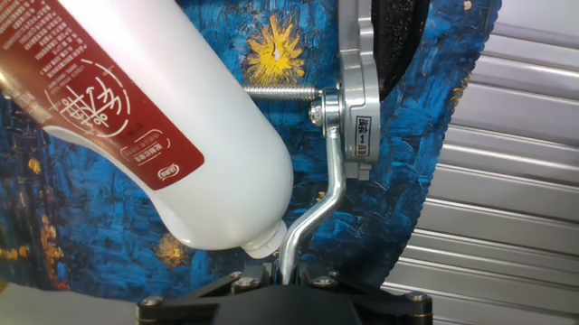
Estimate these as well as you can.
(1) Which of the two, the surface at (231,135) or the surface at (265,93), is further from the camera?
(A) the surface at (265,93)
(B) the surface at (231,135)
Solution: A
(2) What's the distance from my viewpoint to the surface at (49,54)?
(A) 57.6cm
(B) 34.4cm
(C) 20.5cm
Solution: C
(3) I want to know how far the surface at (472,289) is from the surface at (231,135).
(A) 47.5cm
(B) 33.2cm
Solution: B
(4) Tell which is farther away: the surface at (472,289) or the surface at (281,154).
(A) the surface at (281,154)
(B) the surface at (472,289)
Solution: B
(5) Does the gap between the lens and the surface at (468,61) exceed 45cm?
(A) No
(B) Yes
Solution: A
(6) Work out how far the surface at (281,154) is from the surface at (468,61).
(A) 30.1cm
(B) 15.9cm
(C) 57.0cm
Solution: B
